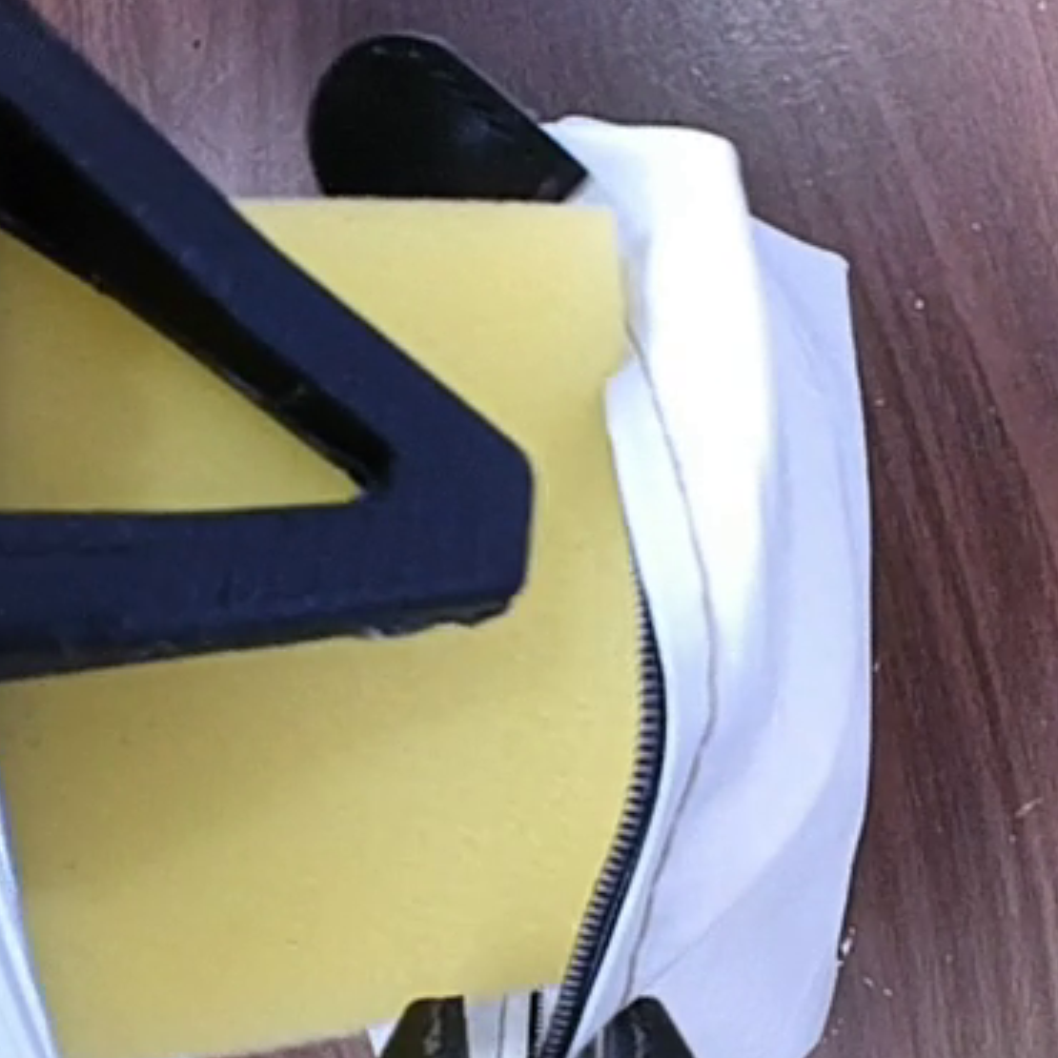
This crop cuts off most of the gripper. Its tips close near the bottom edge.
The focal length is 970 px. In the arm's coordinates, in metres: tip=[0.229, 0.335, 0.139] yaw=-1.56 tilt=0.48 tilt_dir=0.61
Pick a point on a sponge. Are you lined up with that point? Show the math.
Sponge: pixel (290, 842)
Spot straight below the gripper: (538, 1030)
Offset right in the image ~ -0.022 m
Offset up in the image ~ 0.023 m
Image right, in the arm's axes = (cos(yaw), sin(yaw)) = (cos(-1.56), sin(-1.56)) = (0.011, -1.000)
Image up, in the arm's axes = (-sin(yaw), cos(yaw)) = (1.000, 0.011)
Move = offset right * image right + offset up * image up = -0.022 * (0.011, -1.000) + 0.023 * (1.000, 0.011) = (0.023, 0.022) m
New position = tip + move = (0.229, 0.335) + (0.023, 0.022) = (0.252, 0.357) m
Distance to move = sqrt(0.023**2 + 0.022**2) = 0.032 m
Lined up (within 0.02 m)? 0.032 >= 0.02, so no
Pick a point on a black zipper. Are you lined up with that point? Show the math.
Black zipper: pixel (639, 810)
Spot straight below the gripper: (538, 1030)
Offset right in the image ~ 0.009 m
Offset up in the image ~ 0.023 m
Image right, in the arm's axes = (cos(yaw), sin(yaw)) = (cos(-1.56), sin(-1.56)) = (0.011, -1.000)
Image up, in the arm's axes = (-sin(yaw), cos(yaw)) = (1.000, 0.011)
Move = offset right * image right + offset up * image up = 0.009 * (0.011, -1.000) + 0.023 * (1.000, 0.011) = (0.023, -0.009) m
New position = tip + move = (0.229, 0.335) + (0.023, -0.009) = (0.252, 0.326) m
Distance to move = sqrt(0.023**2 + (-0.009)**2) = 0.025 m
Lined up (within 0.02 m)? 0.025 >= 0.02, so no
